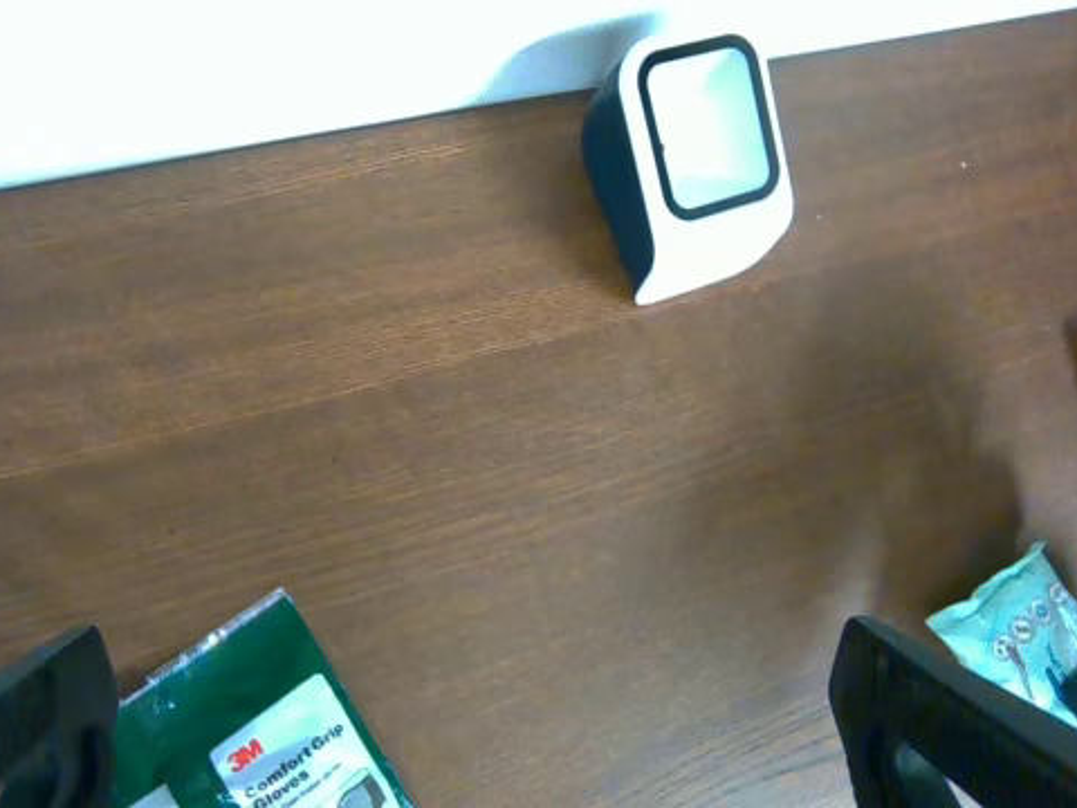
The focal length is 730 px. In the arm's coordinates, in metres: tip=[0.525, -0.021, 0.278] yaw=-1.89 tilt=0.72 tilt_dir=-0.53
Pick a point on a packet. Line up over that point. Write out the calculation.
Packet: at (1022, 636)
Going straight down, the gripper lands at: (371, 602)
Gap right in the image ≈ 0.361 m
Gap up in the image ≈ -0.015 m
Image right, in the arm's axes = (cos(yaw), sin(yaw)) = (cos(-1.89), sin(-1.89)) = (-0.314, -0.949)
Image up, in the arm's axes = (-sin(yaw), cos(yaw)) = (0.949, -0.314)
Move = gap right · image right + gap up · image up = 0.361 · (-0.314, -0.949) + (-0.015) · (0.949, -0.314) = (-0.128, -0.338) m
New position = tip + move = (0.525, -0.021) + (-0.128, -0.338) = (0.397, -0.359) m
Distance to move = √((-0.128)² + (-0.338)²) = 0.361 m
Lined up to begin with (within 0.02 m)? 0.361 ≥ 0.02, so no
